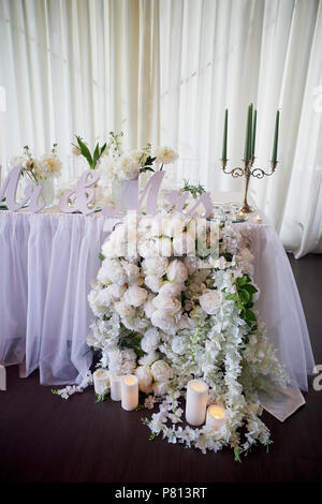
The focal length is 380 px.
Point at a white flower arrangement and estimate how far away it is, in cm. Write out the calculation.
Pixel: (185, 328)
Opposite edges: (127, 217), (247, 448)
Size in pixels = √((247 − 127)² + (448 − 217)²) = 260 px
Real size ≈ 104.3 cm
Depth = focal length × real size ÷ size in pixels = 380 × 104.3 ÷ 260 = 152.4 cm
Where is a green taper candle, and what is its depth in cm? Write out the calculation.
Pixel: (250, 133)
Opposite edges: (248, 160), (251, 103)
Size in pixels = √((251 − 248)² + (160 − 103)²) = 57 px
Real size ≈ 23.5 cm
Depth = focal length × real size ÷ size in pixels = 380 × 23.5 ÷ 57 = 156.7 cm
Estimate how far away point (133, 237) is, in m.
1.502
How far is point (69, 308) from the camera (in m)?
1.672
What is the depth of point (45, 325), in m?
1.687
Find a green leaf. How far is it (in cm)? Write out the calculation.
Pixel: (85, 151)
Opposite edges: (77, 136), (91, 166)
Size in pixels = √((91 − 77)² + (166 − 136)²) = 33 px
Real size ≈ 14.5 cm
Depth = focal length × real size ÷ size in pixels = 380 × 14.5 ÷ 33 = 167.0 cm
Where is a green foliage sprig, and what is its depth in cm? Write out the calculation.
Pixel: (245, 301)
Opposite edges: (240, 277), (247, 342)
Size in pixels = √((247 − 240)² + (342 − 277)²) = 65 px
Real size ≈ 24.7 cm
Depth = focal length × real size ÷ size in pixels = 380 × 24.7 ÷ 65 = 144.4 cm
